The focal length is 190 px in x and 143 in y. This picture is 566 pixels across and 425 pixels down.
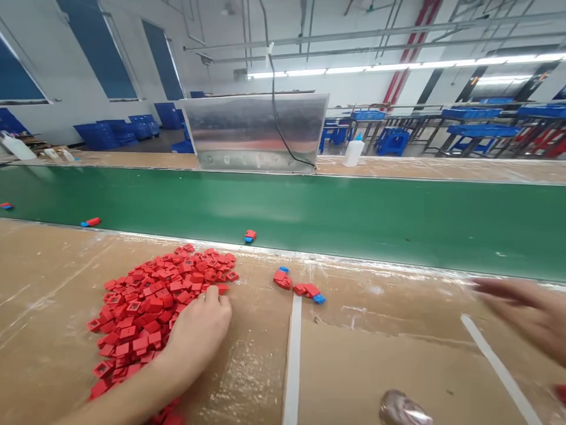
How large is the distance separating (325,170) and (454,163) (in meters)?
0.72

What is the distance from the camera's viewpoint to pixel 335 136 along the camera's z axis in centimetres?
463.4

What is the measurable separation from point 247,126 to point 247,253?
0.72 m

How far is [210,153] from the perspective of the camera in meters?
0.91

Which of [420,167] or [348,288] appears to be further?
[420,167]

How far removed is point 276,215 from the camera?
1.05 m

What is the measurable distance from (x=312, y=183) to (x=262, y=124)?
1.378ft

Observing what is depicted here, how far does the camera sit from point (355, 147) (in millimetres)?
1011

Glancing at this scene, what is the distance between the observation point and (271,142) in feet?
2.87

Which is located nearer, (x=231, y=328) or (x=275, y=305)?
(x=231, y=328)

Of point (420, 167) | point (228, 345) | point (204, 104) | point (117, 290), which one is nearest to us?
point (228, 345)

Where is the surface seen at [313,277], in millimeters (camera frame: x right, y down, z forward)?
(60, 180, 404)

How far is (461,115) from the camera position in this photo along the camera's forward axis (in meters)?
3.21

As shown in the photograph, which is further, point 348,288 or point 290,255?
point 290,255

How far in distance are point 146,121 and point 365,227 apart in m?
6.71

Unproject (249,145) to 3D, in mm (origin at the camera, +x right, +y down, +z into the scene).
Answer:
(-161, -418, 882)

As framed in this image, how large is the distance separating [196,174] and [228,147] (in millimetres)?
256

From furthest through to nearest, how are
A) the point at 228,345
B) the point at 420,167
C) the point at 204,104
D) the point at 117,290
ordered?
the point at 420,167 > the point at 204,104 > the point at 117,290 > the point at 228,345

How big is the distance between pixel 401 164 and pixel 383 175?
0.823ft

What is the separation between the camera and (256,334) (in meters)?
0.29

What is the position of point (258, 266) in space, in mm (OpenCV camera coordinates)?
(-57, 161, 419)

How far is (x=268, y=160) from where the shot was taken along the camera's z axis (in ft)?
3.04

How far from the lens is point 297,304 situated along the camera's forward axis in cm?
34.9
